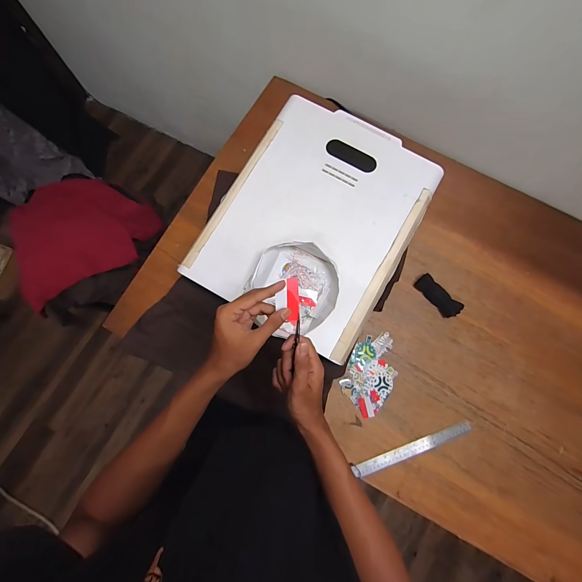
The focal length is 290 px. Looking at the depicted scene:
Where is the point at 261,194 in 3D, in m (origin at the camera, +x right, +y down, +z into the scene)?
(-0.065, -0.214, 0.652)

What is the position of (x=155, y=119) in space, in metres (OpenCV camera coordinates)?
(-0.831, -1.053, 1.797)

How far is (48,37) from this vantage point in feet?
5.167

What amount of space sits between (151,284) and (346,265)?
52.0cm

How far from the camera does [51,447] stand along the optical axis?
1.440 metres

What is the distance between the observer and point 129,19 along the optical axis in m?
1.320

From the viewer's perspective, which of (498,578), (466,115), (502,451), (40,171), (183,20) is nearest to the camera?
(502,451)

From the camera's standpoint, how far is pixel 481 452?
2.397 ft

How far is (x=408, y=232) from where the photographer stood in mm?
643

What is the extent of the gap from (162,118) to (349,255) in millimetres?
1730

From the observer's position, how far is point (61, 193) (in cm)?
93.6

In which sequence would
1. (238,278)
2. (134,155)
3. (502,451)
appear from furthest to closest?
(134,155), (502,451), (238,278)

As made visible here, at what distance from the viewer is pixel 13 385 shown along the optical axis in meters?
1.473

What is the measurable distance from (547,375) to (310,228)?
0.732m

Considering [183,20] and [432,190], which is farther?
[183,20]

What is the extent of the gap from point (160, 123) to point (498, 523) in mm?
2334

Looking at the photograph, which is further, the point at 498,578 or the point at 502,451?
the point at 498,578

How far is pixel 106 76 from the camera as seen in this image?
1683 millimetres

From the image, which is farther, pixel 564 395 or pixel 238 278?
pixel 564 395

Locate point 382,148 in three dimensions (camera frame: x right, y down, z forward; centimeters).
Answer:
(21.0, -32.8, 67.5)

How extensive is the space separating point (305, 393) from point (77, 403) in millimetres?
1595

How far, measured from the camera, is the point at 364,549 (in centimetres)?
38.2

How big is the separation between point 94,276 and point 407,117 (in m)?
1.223
